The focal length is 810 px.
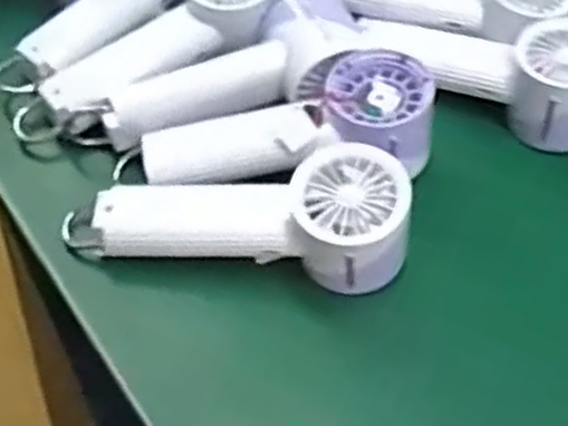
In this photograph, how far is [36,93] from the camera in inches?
20.92

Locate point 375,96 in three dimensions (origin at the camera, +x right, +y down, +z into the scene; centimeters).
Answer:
(5.5, -7.0, 48.7)

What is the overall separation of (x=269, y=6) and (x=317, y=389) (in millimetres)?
269

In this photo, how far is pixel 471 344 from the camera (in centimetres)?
57.2

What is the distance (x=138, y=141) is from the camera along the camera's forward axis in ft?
1.629

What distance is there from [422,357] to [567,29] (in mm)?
244

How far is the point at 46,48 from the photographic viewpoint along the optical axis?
537 millimetres

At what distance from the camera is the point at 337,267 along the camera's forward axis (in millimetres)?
432

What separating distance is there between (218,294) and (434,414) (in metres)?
0.178

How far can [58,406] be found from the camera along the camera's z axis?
57.9 centimetres

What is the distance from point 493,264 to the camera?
57.9 centimetres

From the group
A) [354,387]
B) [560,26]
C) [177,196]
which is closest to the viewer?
[177,196]

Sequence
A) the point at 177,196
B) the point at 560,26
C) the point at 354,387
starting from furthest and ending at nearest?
1. the point at 354,387
2. the point at 560,26
3. the point at 177,196

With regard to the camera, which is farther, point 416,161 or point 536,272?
point 536,272

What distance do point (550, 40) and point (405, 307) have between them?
0.206 meters

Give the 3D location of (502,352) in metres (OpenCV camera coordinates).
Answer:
(0.155, 0.099, 0.569)

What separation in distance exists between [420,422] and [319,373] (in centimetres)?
8.0

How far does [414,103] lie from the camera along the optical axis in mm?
476

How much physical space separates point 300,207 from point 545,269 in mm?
230

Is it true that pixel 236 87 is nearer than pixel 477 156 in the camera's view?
Yes

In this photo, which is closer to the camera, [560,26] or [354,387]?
[560,26]

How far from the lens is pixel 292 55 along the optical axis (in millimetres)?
505

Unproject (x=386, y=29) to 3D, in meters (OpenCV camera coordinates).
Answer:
(0.070, -0.126, 0.554)
